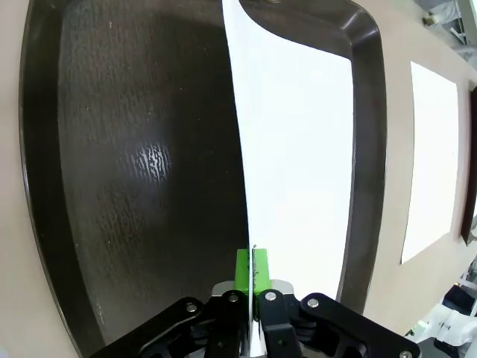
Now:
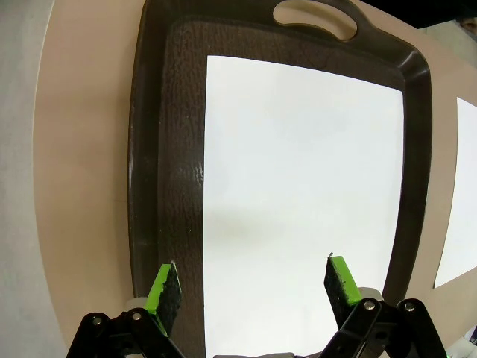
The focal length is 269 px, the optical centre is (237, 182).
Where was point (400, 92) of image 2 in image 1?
[348, 59]
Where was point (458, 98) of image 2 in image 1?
[412, 63]
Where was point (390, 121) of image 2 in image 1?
[336, 90]
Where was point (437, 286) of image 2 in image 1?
[404, 261]
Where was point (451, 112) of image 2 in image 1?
[405, 77]
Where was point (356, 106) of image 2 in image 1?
[293, 75]
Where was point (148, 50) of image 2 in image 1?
[38, 38]
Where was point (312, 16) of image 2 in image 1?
out of view
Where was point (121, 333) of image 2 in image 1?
on the gripper
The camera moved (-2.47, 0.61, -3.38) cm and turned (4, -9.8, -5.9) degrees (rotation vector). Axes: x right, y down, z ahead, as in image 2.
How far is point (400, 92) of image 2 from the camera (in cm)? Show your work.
Match in image 1: (348, 59)
Lens distortion: too large to triangulate
Depth ≈ 24.3 cm
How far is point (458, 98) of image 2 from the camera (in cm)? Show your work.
Match in image 1: (412, 63)
Lens distortion: too large to triangulate
Depth ≈ 28.4 cm
